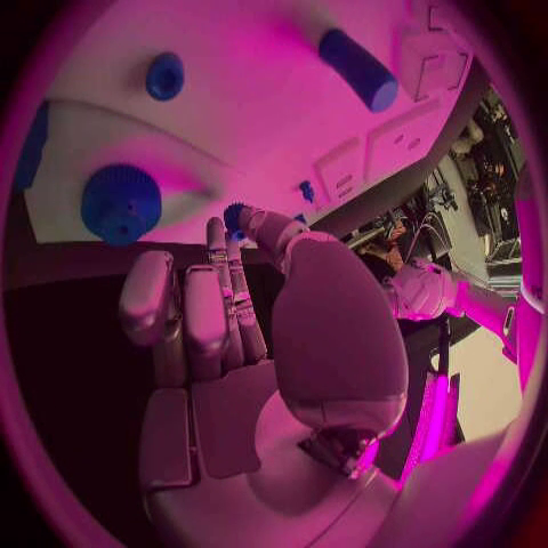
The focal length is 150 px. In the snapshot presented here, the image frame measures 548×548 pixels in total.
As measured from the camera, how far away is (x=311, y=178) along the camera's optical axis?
16.3 centimetres

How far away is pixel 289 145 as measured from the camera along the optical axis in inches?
4.11

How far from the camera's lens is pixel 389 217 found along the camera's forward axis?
41.09 inches

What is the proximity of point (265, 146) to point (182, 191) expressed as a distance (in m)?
0.070

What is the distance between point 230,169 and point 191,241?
0.345 feet

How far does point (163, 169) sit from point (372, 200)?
41.9 cm

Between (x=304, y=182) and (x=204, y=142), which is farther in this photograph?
(x=304, y=182)

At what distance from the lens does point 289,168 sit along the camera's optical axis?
0.436 feet

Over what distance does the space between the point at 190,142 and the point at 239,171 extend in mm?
49

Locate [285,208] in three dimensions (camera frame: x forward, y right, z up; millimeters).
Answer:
(209, 23, 74)

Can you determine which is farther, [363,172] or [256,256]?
[256,256]

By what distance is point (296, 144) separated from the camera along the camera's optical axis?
0.347 ft

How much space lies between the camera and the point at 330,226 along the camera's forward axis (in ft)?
1.285

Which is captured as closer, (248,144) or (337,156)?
(248,144)

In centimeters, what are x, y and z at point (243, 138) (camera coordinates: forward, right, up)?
(8.3, -1.7, 6.9)

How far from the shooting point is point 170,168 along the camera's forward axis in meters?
0.082

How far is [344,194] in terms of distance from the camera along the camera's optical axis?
21.6 cm

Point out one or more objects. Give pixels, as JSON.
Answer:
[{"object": "blue cylinder", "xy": [356, 69]}, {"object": "blue toothed knob", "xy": [119, 204]}]
